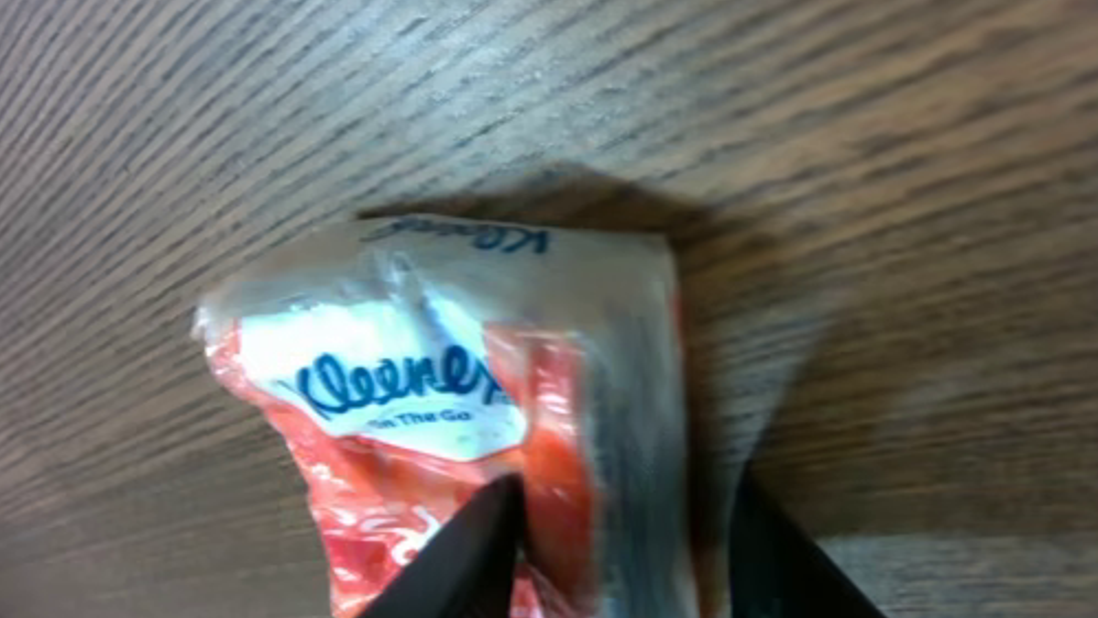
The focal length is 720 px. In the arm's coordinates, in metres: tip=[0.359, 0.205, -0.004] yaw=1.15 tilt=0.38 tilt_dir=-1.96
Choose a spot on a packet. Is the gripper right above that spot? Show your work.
Packet: at (449, 352)
Going straight down, the gripper lands at: (621, 514)
Offset right in the picture ≈ -0.016 m
Offset up in the picture ≈ 0.028 m
Picture right, in the arm's axes = (cos(yaw), sin(yaw)) = (cos(1.15), sin(1.15)) = (0.408, 0.913)
Picture up, in the arm's axes = (-sin(yaw), cos(yaw)) = (-0.913, 0.408)
Move = offset right * picture right + offset up * picture up = -0.016 * (0.408, 0.913) + 0.028 * (-0.913, 0.408) = (-0.032, -0.003) m
Goal = tip + move = (0.359, 0.205) + (-0.032, -0.003) = (0.327, 0.202) m
Distance to move = sqrt((-0.032)^2 + (-0.003)^2) = 0.032 m
Lined up (within 0.02 m)? 0.032 >= 0.02, so no
